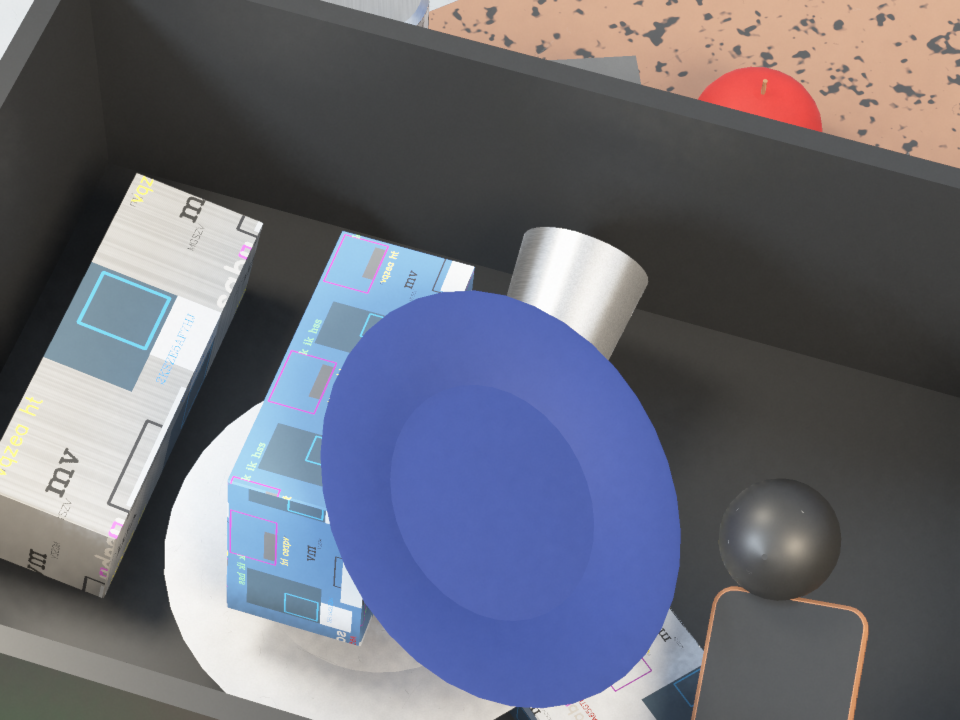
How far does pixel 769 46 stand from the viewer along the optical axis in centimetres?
157.2

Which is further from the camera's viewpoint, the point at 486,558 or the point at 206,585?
the point at 206,585

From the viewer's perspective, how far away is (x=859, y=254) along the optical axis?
1.358 m

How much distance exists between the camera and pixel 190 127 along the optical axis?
144.7 centimetres

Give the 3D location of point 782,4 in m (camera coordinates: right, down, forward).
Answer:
(0.182, -0.214, 1.592)

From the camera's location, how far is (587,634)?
1.189 meters

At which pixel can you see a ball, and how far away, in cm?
(779, 539), 120.0 cm

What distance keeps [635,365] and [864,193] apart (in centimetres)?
17.7

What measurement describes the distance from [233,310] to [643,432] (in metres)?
0.285

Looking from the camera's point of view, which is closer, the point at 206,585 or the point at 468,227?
the point at 206,585

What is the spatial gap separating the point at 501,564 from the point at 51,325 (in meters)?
0.364

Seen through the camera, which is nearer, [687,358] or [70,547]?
[70,547]

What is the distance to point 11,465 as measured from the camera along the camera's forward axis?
1289 millimetres

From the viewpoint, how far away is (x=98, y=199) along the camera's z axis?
148.2cm

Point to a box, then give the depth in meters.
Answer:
(120, 382), 1.327 meters

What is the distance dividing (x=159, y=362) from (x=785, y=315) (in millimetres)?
337

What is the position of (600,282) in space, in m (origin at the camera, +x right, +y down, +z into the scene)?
(0.061, -0.039, 1.336)

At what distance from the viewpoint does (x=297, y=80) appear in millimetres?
1387

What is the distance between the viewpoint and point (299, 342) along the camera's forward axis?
3.980ft
